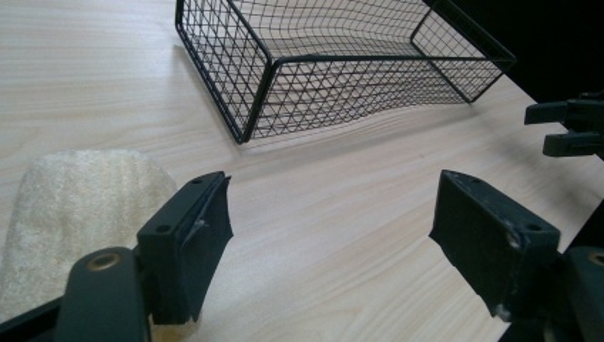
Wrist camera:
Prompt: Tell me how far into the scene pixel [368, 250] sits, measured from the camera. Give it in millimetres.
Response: Estimated at 224 mm.

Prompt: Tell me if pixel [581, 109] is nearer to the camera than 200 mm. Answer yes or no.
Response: no

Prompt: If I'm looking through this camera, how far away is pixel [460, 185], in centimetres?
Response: 8.7 cm, roughly.

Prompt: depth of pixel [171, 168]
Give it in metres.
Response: The depth is 0.203 m.

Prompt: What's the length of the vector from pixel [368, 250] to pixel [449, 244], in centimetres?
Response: Best guess: 13.7 cm.

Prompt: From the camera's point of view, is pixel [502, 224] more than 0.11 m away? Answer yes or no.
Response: no

